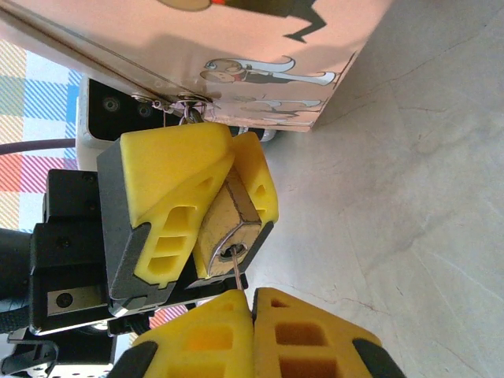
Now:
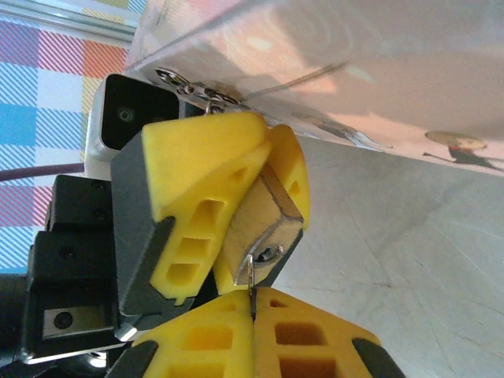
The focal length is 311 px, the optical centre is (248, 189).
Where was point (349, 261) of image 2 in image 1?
[342, 274]
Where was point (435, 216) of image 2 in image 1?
[419, 244]
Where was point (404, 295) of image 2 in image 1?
[383, 321]
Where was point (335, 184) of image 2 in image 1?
[338, 193]
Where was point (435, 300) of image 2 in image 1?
[409, 333]
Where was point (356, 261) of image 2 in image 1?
[347, 275]
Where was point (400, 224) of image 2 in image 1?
[387, 246]
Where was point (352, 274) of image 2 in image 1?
[343, 288]
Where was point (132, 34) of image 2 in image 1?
hidden
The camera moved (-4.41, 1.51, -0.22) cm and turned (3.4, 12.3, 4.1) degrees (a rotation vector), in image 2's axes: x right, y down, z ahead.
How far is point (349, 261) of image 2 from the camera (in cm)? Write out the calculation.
Match in image 1: (342, 274)
Lens distortion: small
With the camera's turn undone = (342, 274) rotated by (-3.4, -12.3, -4.1) degrees = (280, 286)
Disparity in x = 280 − 349 = -69 px
Pixels from centre = 280 − 248 = 32 px
Depth = (focal length × move right − pixels from centre × move ahead) / disparity = (311 × (-4.41) − 32 × (-0.22)) / (-69) = (-1371.51 − (-7.04)) / (-69) = -1364.47 / (-69) = 19.8 cm
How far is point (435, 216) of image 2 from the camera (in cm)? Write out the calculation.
Match in image 1: (419, 244)
Lens distortion: small
With the camera's turn undone = (419, 244) rotated by (-3.4, -12.3, -4.1) degrees = (345, 248)
Disparity in x = 345 − 435 = -90 px
Pixels from centre = 345 − 248 = 97 px
Depth = (focal length × move right − pixels from centre × move ahead) / disparity = (311 × (-4.41) − 97 × (-0.22)) / (-90) = (-1371.51 − (-21.34)) / (-90) = -1350.17 / (-90) = 15.0 cm
